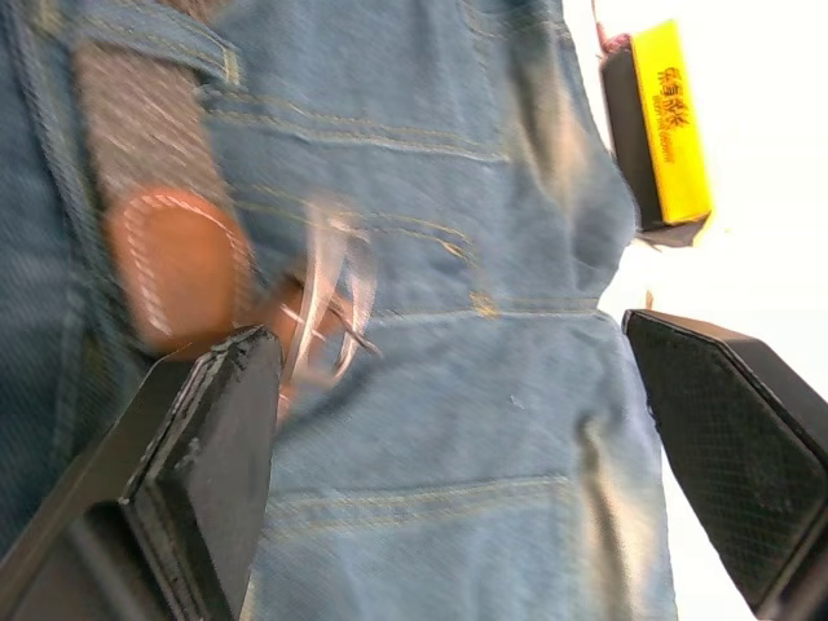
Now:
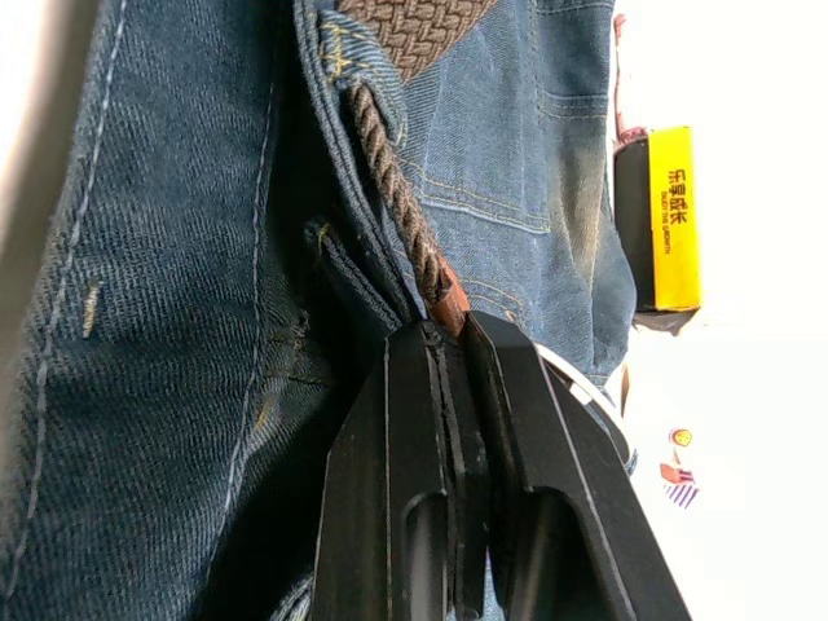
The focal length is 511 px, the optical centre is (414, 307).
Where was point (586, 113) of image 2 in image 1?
[526, 23]
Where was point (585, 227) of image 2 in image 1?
[549, 147]
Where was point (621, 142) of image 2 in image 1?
[606, 54]
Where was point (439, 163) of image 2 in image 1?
[328, 97]
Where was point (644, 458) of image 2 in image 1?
hidden
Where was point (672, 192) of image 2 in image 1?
[664, 94]
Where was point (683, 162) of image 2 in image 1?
[673, 59]
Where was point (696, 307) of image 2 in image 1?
[706, 213]
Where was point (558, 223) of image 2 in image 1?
[517, 148]
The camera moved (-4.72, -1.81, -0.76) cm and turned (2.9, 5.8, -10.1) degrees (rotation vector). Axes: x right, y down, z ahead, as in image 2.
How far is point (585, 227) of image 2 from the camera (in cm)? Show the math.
Match in image 1: (549, 147)
Lens distortion: small
With the camera's turn undone = (549, 147) rotated by (-2.9, -5.8, 10.1) degrees = (516, 199)
Disparity in x = 516 − 585 = -69 px
Pixels from centre = 516 − 414 = 102 px
Depth = (focal length × move right − pixels from centre × move ahead) ÷ disparity = (511 × (-4.72) − 102 × (-0.76)) ÷ (-69) = (-2411.92 − (-77.52)) ÷ (-69) = -2334.4 ÷ (-69) = 33.8 cm
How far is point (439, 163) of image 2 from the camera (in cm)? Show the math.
Match in image 1: (328, 97)
Lens distortion: small
With the camera's turn undone = (328, 97) rotated by (-2.9, -5.8, 10.1) degrees = (313, 107)
Disparity in x = 313 − 439 = -126 px
Pixels from centre = 313 − 414 = -101 px
Depth = (focal length × move right − pixels from centre × move ahead) ÷ disparity = (511 × (-4.72) − (-101) × (-0.76)) ÷ (-126) = (-2411.92 − 76.76) ÷ (-126) = -2488.68 ÷ (-126) = 19.8 cm
